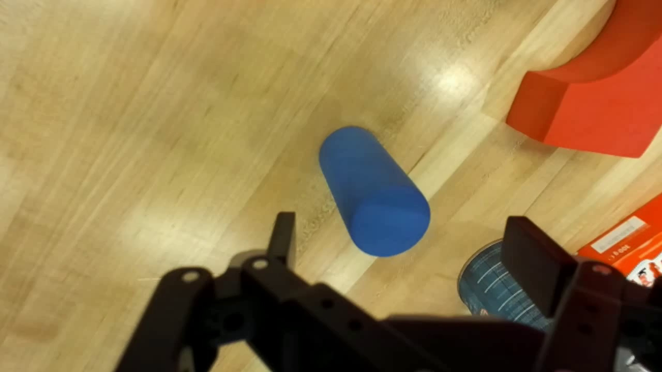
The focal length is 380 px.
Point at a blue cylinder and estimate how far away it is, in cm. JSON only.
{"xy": [372, 181], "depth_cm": 16.7}
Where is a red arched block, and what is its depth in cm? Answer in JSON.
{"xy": [599, 113], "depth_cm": 20.6}
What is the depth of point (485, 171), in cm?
25.5
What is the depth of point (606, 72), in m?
0.201
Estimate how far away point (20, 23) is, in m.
0.173
